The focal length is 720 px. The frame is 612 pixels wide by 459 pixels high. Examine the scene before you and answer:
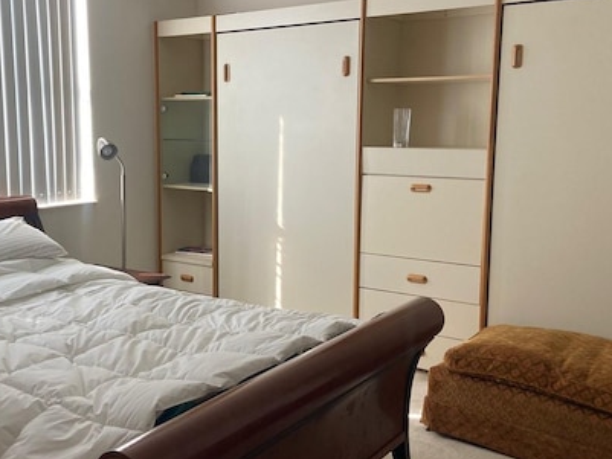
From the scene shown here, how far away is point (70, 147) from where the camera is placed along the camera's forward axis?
4103 mm

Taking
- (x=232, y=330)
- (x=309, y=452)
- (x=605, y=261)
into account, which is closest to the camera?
(x=309, y=452)

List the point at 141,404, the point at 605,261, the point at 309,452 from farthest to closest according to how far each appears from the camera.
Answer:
the point at 605,261, the point at 309,452, the point at 141,404

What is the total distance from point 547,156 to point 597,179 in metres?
0.24

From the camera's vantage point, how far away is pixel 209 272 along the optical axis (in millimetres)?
4514

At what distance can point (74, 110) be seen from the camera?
162 inches

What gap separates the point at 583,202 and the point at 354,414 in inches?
66.8

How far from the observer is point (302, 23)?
13.2ft

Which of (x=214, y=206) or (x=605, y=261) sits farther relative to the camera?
(x=214, y=206)

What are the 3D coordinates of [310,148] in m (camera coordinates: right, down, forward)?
(0.02, -0.46, 4.06)

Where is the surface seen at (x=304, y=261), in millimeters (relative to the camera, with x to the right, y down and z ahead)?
(-12, 186, 4144)

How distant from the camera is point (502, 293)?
3.56 metres

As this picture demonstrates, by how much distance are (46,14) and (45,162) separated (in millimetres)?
819

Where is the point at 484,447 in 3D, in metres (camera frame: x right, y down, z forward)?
(0.73, 0.90, 3.00)

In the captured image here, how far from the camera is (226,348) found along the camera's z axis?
7.14 feet

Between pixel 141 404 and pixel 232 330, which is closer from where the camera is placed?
pixel 141 404

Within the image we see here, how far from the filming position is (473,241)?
3.60 m

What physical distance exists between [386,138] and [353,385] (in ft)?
7.67

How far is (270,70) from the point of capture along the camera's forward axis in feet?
13.6

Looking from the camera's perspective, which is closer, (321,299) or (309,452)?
(309,452)

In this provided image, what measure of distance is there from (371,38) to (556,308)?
66.1 inches

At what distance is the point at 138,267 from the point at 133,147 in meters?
0.78

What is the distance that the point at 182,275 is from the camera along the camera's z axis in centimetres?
465
